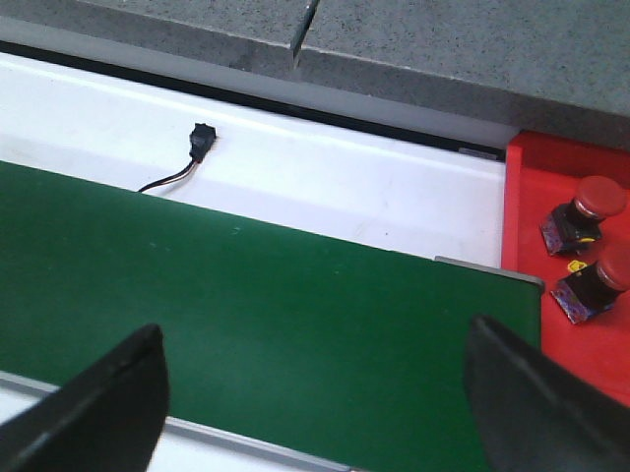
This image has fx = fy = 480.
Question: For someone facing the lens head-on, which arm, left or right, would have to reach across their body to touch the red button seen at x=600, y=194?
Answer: Right.

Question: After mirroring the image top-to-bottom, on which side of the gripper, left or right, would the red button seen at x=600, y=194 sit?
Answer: Right.

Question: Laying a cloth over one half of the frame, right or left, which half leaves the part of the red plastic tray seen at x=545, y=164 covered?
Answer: Right.

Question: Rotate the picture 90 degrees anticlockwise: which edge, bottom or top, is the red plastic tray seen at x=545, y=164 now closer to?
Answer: Top.

